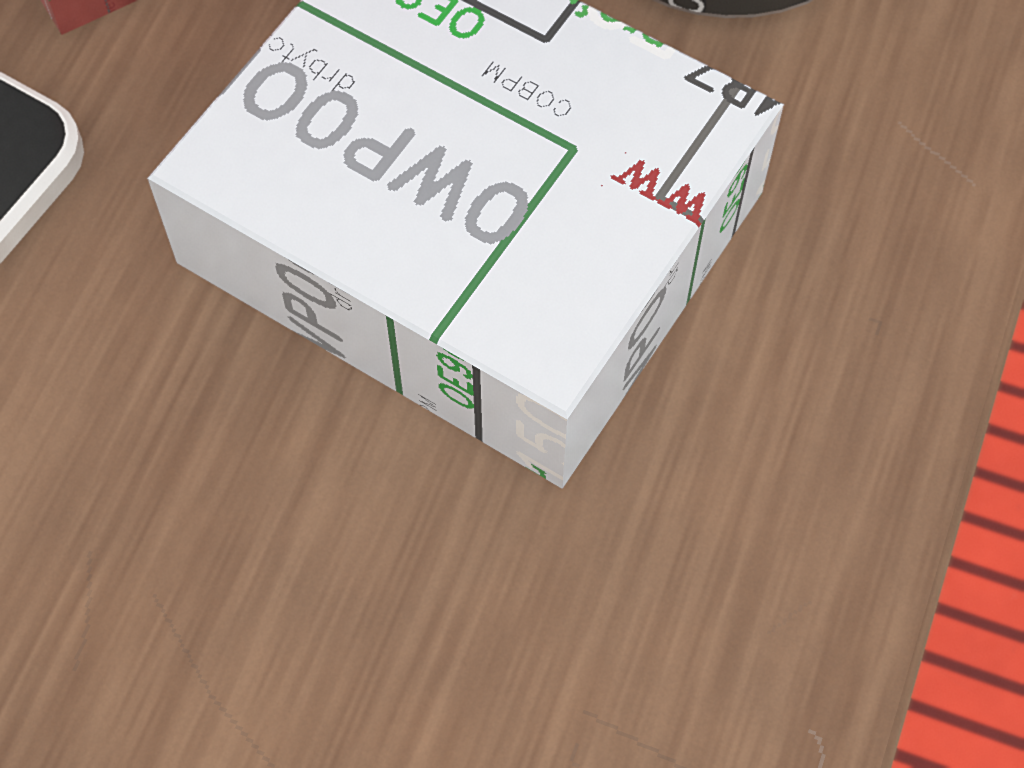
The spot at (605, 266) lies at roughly 29 centimetres from the camera.
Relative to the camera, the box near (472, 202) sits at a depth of 30 centimetres.
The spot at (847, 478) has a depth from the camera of 31 centimetres.
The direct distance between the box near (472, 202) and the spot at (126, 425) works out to 8 centimetres.
